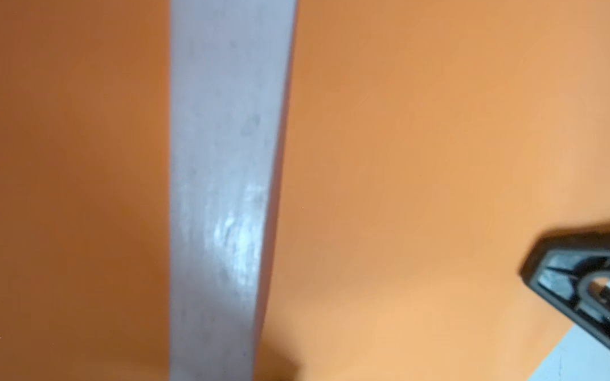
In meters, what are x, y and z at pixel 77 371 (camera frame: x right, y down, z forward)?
(-0.040, 0.030, 0.065)

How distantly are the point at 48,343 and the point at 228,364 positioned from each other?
35mm

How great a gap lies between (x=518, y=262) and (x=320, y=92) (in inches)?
3.38

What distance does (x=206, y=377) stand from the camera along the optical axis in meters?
0.081

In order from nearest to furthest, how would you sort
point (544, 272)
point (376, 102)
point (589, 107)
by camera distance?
point (376, 102), point (589, 107), point (544, 272)

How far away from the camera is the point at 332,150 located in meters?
0.070

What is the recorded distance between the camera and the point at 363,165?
7.4 cm

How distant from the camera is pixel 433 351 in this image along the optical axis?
11.6 cm

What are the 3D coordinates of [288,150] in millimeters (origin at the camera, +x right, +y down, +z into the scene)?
(-3, -6, 66)

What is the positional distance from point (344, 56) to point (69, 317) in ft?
0.196

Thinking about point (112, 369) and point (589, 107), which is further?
point (589, 107)

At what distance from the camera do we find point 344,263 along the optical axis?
0.279 feet

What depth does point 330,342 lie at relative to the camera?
0.094 m

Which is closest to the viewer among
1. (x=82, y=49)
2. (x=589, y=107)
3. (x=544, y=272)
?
(x=82, y=49)

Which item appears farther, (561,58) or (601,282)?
(601,282)

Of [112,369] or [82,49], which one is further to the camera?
[112,369]

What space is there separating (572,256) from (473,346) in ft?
0.127

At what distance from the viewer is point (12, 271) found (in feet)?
0.176

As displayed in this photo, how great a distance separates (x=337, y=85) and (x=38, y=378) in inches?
2.69

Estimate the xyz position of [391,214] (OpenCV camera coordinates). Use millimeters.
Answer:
(18, 5, 83)

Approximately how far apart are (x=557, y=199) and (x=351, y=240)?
2.55 inches

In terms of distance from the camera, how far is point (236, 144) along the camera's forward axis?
2.42 inches

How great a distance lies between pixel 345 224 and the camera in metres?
0.080
